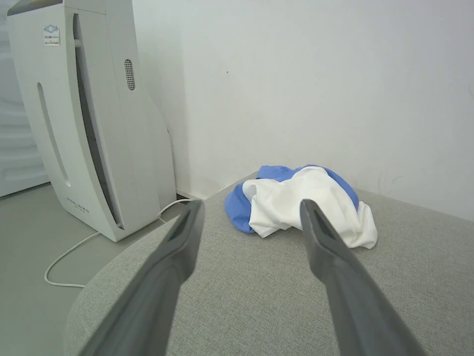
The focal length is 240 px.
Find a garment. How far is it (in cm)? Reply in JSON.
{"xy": [263, 200], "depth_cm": 33.6}
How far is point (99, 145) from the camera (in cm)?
72.3
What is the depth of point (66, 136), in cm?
70.4
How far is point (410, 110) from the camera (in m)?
0.570
